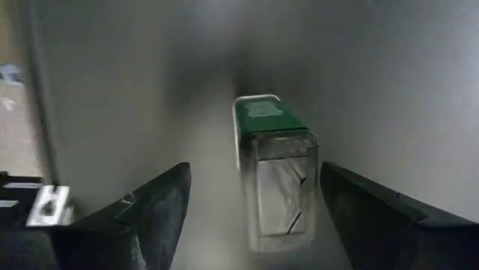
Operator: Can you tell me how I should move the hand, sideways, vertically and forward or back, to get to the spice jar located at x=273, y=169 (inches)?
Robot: 0.2 in right, then 0.2 in up, then 0.1 in back.
